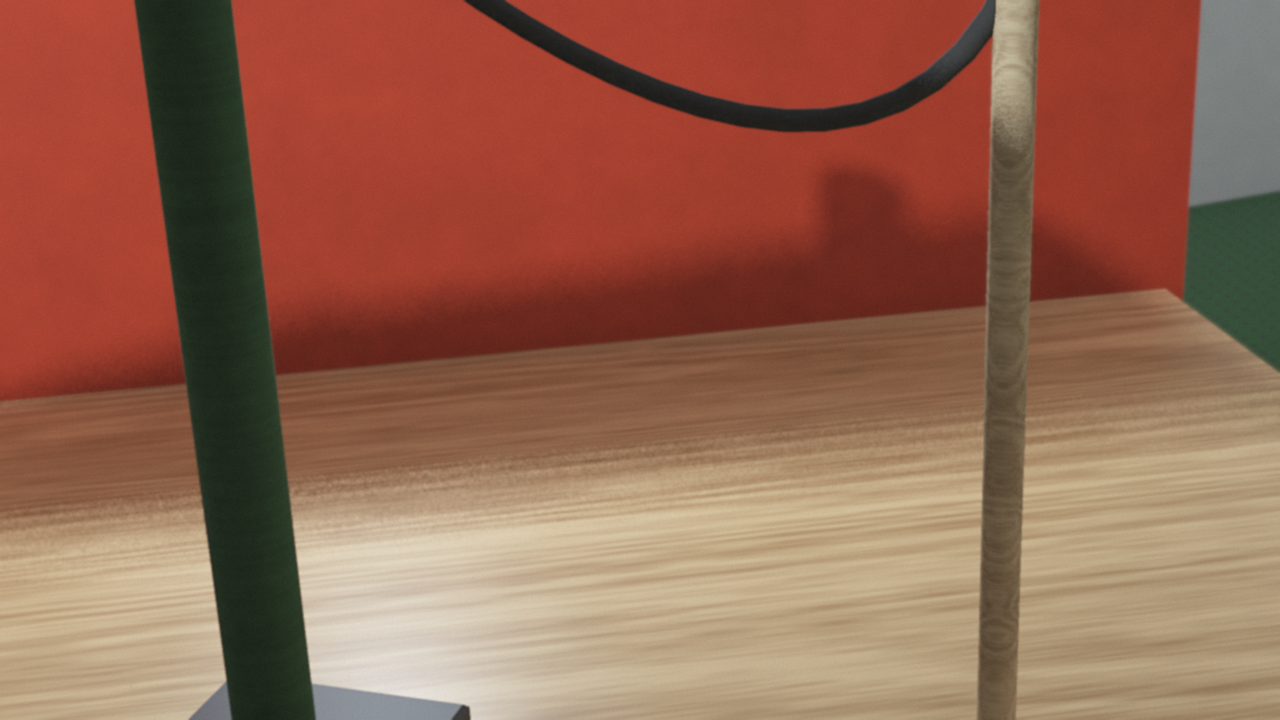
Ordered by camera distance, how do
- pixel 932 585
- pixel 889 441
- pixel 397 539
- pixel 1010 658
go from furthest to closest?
pixel 889 441
pixel 397 539
pixel 932 585
pixel 1010 658

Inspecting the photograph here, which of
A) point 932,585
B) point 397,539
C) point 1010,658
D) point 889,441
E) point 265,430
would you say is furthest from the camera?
point 889,441

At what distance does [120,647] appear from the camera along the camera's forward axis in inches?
32.19

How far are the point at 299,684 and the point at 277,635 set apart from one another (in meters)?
0.023

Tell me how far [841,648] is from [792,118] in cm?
31.0

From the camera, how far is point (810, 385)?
1.067 metres

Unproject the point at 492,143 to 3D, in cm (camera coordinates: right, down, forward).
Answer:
(-8.4, -12.4, 109.2)

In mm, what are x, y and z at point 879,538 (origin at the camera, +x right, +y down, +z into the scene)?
(111, 83, 885)

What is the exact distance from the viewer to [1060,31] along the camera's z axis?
112.5 cm

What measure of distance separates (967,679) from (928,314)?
0.436 meters

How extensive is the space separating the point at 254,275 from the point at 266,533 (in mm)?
91

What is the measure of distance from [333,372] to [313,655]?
13.29 inches

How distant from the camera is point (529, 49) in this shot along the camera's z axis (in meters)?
1.076

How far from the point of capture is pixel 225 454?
2.098 ft

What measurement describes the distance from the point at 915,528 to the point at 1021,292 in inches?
14.28

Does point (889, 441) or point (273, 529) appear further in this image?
point (889, 441)

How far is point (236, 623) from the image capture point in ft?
2.176

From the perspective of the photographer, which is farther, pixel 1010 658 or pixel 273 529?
pixel 273 529

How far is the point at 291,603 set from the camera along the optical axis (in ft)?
2.191

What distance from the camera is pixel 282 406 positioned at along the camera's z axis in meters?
1.071

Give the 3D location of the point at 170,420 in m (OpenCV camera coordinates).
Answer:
(-0.261, 0.034, 1.058)

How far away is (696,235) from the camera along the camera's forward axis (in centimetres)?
113.1

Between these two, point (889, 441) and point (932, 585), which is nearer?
point (932, 585)
